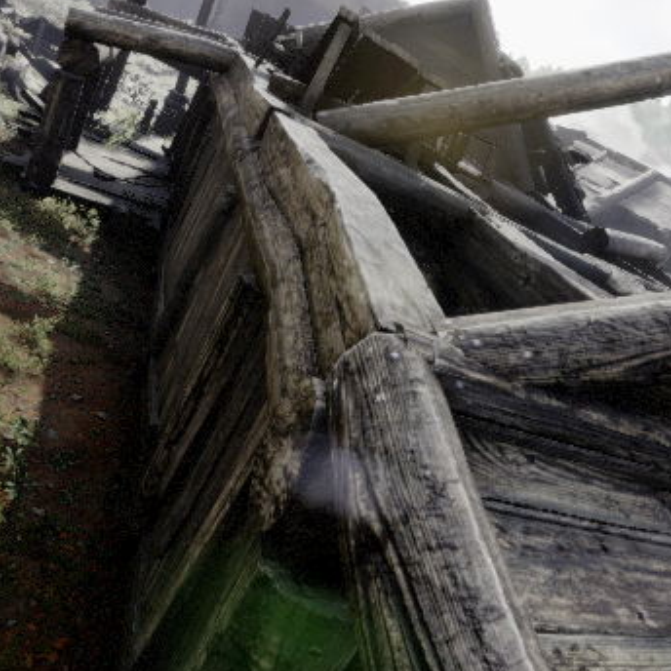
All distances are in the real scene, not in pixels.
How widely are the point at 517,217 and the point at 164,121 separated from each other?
11328mm

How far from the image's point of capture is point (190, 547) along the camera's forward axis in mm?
3335

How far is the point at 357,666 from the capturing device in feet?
8.69

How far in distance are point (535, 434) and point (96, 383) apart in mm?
5586

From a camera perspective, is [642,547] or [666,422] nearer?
[642,547]

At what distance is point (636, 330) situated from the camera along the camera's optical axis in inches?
93.5

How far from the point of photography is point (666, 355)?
93.6 inches

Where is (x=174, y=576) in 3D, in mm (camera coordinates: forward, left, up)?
(3368, 864, -1310)

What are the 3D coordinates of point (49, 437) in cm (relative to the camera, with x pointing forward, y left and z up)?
(576, 257, -94)

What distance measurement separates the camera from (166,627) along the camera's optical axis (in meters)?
3.24

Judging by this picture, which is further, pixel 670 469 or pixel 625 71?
pixel 625 71

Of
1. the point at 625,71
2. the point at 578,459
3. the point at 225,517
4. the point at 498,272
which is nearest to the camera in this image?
the point at 578,459

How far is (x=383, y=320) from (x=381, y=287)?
0.33 m

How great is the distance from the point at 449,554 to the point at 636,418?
1459 millimetres

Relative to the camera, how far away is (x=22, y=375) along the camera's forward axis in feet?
20.6

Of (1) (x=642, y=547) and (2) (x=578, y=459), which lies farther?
(2) (x=578, y=459)

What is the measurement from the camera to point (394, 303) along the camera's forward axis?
251cm

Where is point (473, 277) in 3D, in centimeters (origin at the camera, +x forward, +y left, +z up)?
(646, -144, 59)

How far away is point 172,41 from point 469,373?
30.6ft

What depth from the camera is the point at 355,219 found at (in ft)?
10.7

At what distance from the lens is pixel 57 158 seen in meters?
10.4

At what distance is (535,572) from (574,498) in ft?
1.57

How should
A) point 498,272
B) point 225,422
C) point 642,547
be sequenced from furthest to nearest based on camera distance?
point 498,272, point 225,422, point 642,547
